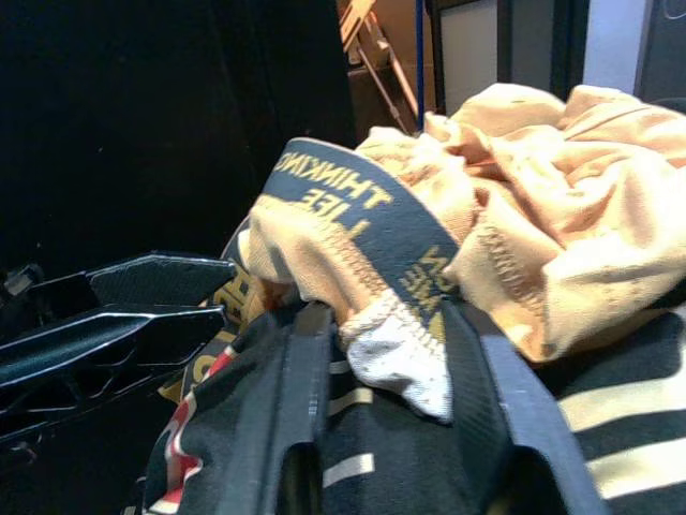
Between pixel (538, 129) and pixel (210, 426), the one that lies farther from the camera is pixel (538, 129).
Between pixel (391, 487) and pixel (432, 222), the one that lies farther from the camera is pixel (432, 222).
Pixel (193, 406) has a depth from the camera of 109 millimeters.
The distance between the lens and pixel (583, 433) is 94 millimeters.
